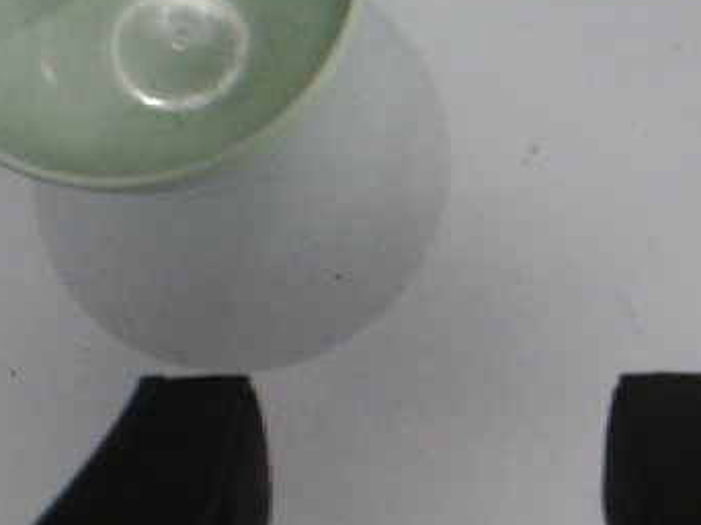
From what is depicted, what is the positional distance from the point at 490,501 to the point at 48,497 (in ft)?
0.431

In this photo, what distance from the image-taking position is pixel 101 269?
0.328m

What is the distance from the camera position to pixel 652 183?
31.5 centimetres

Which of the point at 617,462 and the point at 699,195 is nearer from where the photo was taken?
the point at 617,462

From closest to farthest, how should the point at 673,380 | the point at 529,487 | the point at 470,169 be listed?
the point at 673,380 < the point at 529,487 < the point at 470,169

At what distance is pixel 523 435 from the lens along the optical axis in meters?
0.304

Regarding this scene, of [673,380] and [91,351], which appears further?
[91,351]

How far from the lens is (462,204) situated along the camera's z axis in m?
0.320

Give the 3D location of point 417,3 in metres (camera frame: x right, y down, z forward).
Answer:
(0.022, -0.088, 0.335)

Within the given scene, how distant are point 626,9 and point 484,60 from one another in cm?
5.1

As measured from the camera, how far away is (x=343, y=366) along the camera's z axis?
31.4 centimetres

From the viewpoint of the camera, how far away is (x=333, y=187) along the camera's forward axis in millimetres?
325

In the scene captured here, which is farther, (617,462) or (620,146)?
(620,146)

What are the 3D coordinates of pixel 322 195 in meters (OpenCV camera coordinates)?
(-0.009, -0.021, 0.325)

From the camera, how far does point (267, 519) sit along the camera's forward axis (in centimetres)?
11.4

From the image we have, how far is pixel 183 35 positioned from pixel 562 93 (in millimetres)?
129

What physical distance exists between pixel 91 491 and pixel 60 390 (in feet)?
0.777

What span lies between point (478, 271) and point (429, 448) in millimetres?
55

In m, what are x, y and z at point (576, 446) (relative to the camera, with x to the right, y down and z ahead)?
(0.067, 0.054, 0.302)

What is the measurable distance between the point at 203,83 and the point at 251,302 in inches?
3.02

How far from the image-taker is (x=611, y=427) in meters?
0.109

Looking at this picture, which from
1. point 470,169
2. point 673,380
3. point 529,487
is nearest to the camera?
point 673,380

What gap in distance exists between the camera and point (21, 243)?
332 mm
